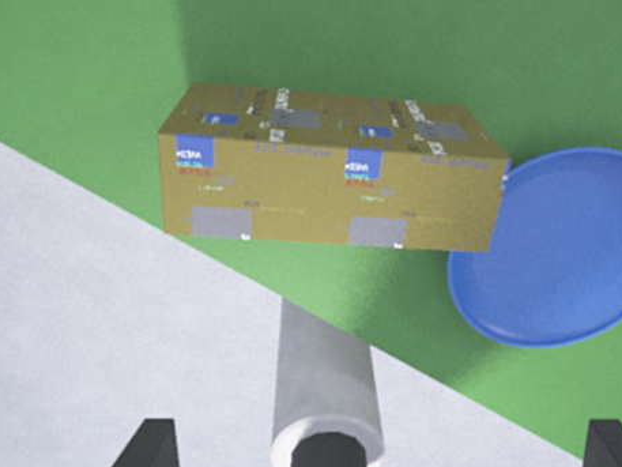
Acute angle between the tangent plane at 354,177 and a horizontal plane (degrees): 0°
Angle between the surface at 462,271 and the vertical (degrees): 64°
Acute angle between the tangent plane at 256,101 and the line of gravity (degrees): 0°
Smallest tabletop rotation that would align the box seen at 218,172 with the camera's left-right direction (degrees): 4°
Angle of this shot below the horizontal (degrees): 61°
